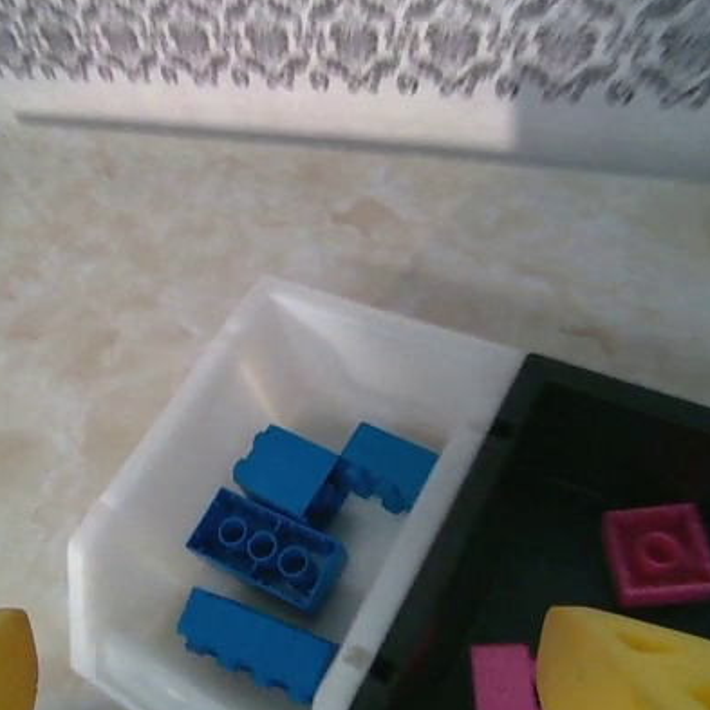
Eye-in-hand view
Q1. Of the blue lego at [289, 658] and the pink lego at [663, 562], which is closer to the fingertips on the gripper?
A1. the blue lego

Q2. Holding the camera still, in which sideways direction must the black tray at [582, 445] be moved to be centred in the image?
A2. left

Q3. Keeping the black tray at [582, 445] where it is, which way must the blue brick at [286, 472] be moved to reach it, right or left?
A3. right

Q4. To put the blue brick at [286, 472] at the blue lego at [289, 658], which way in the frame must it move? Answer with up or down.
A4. down

